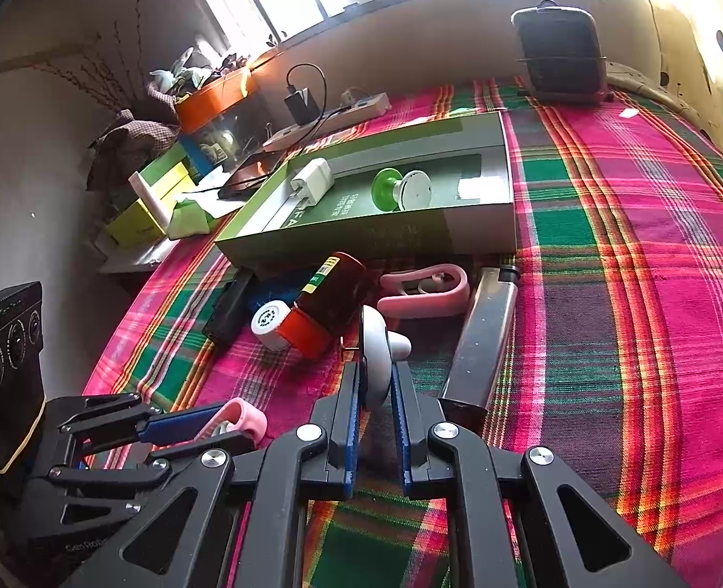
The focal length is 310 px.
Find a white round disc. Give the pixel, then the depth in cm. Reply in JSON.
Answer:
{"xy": [374, 354], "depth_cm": 10.7}

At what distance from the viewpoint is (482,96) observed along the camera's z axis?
37.3 cm

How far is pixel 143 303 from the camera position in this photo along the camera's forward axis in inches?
13.87

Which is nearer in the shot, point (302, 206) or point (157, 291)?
point (302, 206)

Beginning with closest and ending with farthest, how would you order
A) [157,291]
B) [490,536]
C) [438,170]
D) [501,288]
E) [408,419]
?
[490,536], [408,419], [501,288], [438,170], [157,291]

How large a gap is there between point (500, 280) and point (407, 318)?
0.174 feet

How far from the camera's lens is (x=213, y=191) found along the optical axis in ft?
1.331

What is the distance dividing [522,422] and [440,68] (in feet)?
2.016

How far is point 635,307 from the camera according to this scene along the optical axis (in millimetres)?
108

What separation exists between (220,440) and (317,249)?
14.1 cm

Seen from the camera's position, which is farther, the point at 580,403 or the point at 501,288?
the point at 501,288

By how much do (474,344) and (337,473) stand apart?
0.084 metres

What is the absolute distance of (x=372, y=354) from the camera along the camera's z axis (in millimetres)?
107

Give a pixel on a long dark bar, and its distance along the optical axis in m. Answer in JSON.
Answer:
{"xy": [480, 338], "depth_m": 0.128}

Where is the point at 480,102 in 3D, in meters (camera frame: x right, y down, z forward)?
(0.166, -0.272, 0.355)

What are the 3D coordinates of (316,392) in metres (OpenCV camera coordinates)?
(-0.024, 0.051, 0.156)

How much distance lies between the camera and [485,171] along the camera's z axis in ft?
0.735

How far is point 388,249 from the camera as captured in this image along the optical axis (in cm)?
19.5

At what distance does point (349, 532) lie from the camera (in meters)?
0.100
